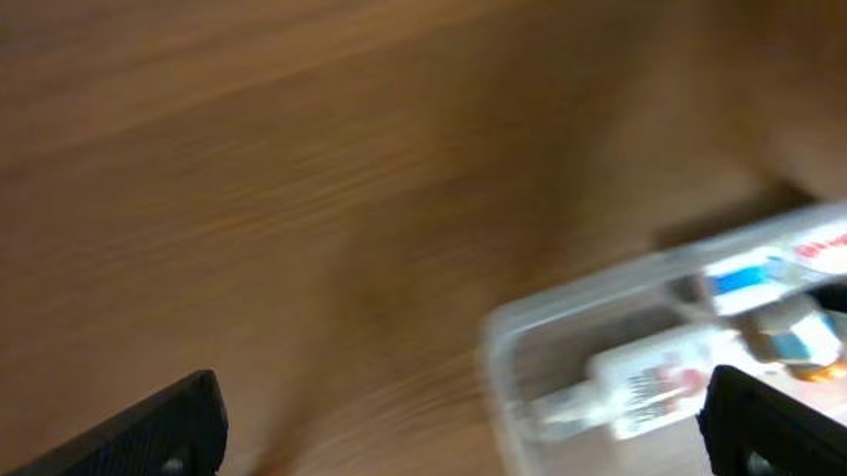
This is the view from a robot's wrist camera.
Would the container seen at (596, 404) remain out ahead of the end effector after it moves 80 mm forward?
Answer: yes
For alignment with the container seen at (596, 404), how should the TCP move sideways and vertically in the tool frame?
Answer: 86 mm right, 191 mm down
